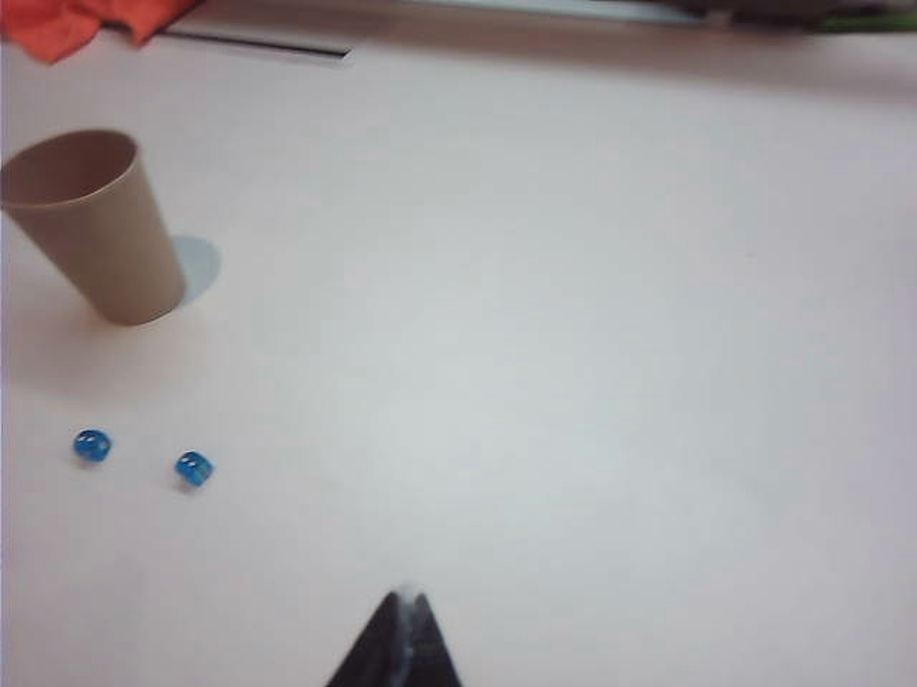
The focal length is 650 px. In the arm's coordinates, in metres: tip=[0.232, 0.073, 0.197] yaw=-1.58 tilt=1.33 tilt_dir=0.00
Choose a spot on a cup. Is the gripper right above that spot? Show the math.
Cup: at (93, 226)
Going straight down, the gripper lands: below the picture
Gap right in the picture ≈ -0.188 m
Gap up in the picture ≈ 0.226 m
Picture right, in the arm's axes = (cos(yaw), sin(yaw)) = (cos(-1.58), sin(-1.58)) = (-0.009, -1.000)
Picture up, in the arm's axes = (-sin(yaw), cos(yaw)) = (1.000, -0.009)
Move = gap right * picture right + gap up * picture up = -0.188 * (-0.009, -1.000) + 0.226 * (1.000, -0.009) = (0.228, 0.186) m
New position = tip + move = (0.232, 0.073) + (0.228, 0.186) = (0.460, 0.259) m
Length of the move = sqrt(0.228^2 + 0.186^2) = 0.294 m
Lined up (within 0.02 m)? 0.294 >= 0.02, so no
